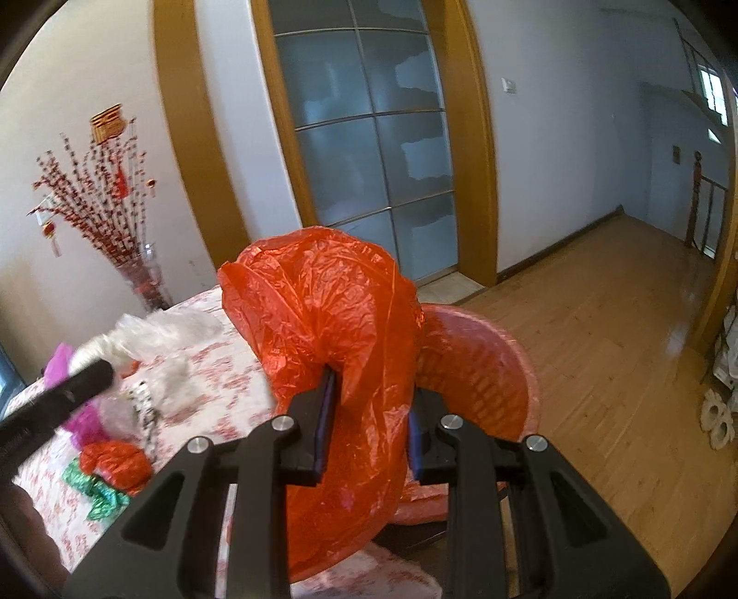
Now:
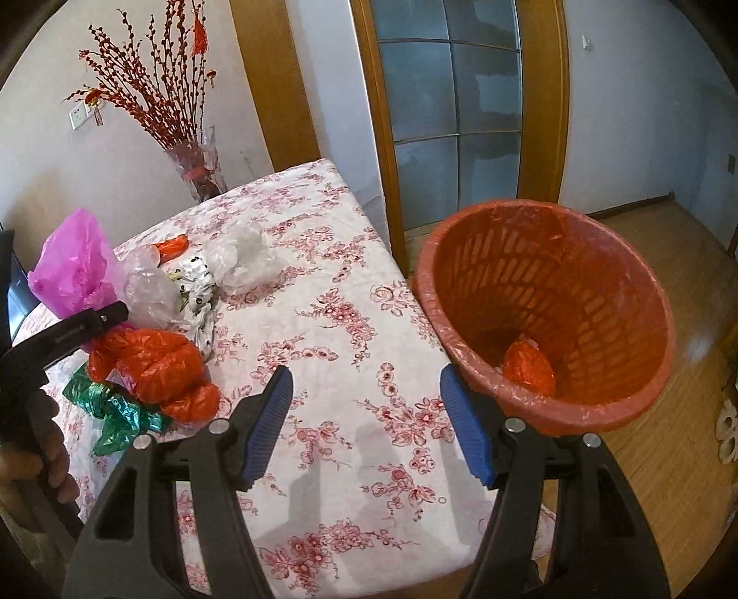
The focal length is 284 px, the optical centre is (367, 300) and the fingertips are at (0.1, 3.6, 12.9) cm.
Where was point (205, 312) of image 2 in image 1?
[150, 428]
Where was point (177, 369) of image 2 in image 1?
[134, 469]
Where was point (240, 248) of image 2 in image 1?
[168, 381]
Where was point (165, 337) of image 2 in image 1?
[124, 448]
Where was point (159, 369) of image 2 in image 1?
[123, 469]
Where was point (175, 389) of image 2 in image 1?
[134, 481]
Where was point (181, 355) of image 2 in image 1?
[135, 460]
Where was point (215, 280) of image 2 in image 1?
[154, 406]
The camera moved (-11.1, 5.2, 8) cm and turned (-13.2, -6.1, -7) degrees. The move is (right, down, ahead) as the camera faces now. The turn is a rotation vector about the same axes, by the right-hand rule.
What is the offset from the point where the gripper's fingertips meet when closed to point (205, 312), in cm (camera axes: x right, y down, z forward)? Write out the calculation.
Same point in image 1: (150, 428)
Lens distortion: too large to triangulate
Depth ≈ 22.1 cm
Right of the camera ≈ -14.3 cm
Down from the camera ≈ 1.0 cm
From the fingertips = (right, down, depth) − fingertips = (-14.3, 1.0, 22.1) − (0.1, 3.6, 12.9) = (-14.4, -2.6, 9.2) cm
If I closed now, would that point be between the fingertips? no
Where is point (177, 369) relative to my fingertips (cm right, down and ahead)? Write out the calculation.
Same point in image 1: (134, 469)
Lens distortion: too large to triangulate
Depth ≈ 15.1 cm
Right of the camera ≈ -12.3 cm
Down from the camera ≈ 4.5 cm
From the fingertips = (right, down, depth) − fingertips = (-12.3, 4.5, 15.1) − (0.1, 3.6, 12.9) = (-12.4, 0.9, 2.2) cm
If I closed now, would that point be between the fingertips? no
